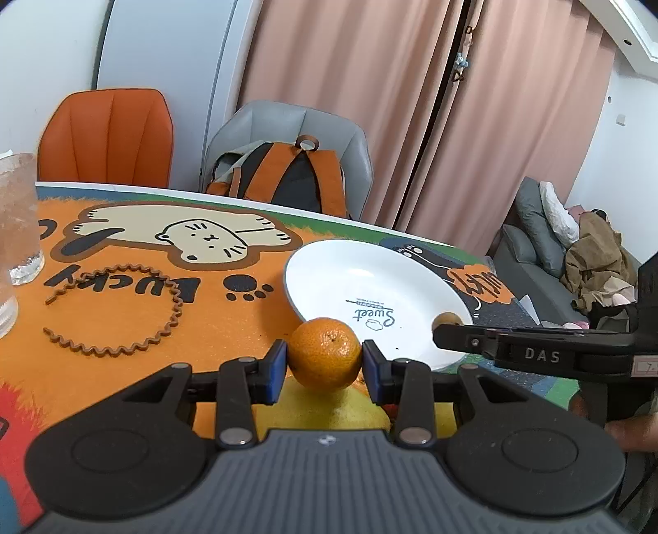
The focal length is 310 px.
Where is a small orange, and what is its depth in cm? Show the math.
Position in the image: (323, 347)
Opposite edges: (324, 317), (324, 392)
Size in pixels = 392 − 317 = 75 px
Real size ≈ 3.4 cm
Distance = focal length × real size / size in pixels = 310 × 3.4 / 75 = 14.1 cm
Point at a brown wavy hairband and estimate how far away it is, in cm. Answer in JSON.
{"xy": [67, 344], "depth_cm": 18.2}
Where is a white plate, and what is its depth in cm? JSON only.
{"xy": [389, 297], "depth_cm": 35.9}
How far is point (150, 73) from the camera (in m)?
0.758
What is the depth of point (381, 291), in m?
0.362
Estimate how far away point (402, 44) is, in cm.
118.8
